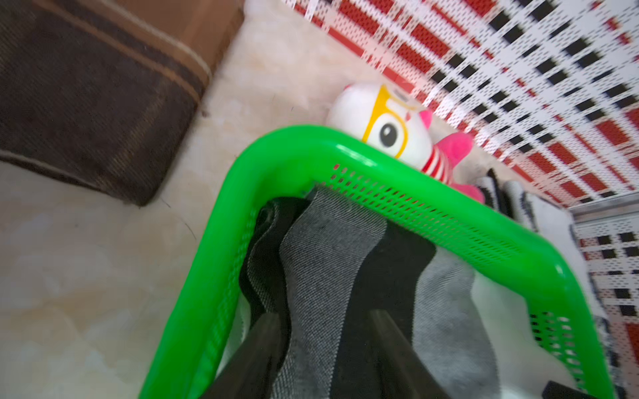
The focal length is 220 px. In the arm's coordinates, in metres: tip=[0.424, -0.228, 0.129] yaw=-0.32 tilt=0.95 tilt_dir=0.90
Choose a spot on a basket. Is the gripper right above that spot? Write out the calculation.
Basket: pixel (379, 162)
Spot straight below the gripper: (263, 310)
Gap right in the picture ≈ 0.059 m
Gap up in the picture ≈ 0.101 m
Picture right, in the arm's axes = (cos(yaw), sin(yaw)) = (cos(-0.32), sin(-0.32)) = (0.949, -0.315)
Picture up, in the arm's axes = (-sin(yaw), cos(yaw)) = (0.315, 0.949)
Move = gap right × picture right + gap up × picture up = 0.059 × (0.949, -0.315) + 0.101 × (0.315, 0.949) = (0.088, 0.077) m
Goal = tip + move = (0.424, -0.228) + (0.088, 0.077) = (0.512, -0.151) m
Distance to move = √(0.088² + 0.077²) = 0.117 m
Lined up (within 0.02 m)? 0.117 ≥ 0.02, so no
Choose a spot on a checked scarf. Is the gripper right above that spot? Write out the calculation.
Checked scarf: pixel (328, 249)
Spot straight below the gripper: (263, 310)
Gap right in the picture ≈ 0.044 m
Gap up in the picture ≈ 0.047 m
Picture right, in the arm's axes = (cos(yaw), sin(yaw)) = (cos(-0.32), sin(-0.32)) = (0.949, -0.315)
Picture up, in the arm's axes = (-sin(yaw), cos(yaw)) = (0.315, 0.949)
Move = gap right × picture right + gap up × picture up = 0.044 × (0.949, -0.315) + 0.047 × (0.315, 0.949) = (0.057, 0.031) m
Goal = tip + move = (0.424, -0.228) + (0.057, 0.031) = (0.481, -0.197) m
Distance to move = √(0.057² + 0.031²) = 0.065 m
Lined up (within 0.02 m)? 0.065 ≥ 0.02, so no
